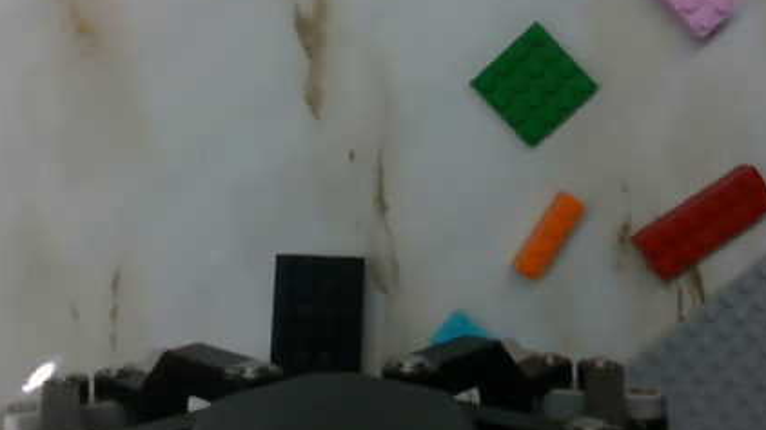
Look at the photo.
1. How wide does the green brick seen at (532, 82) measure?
Approximately 3.2 centimeters
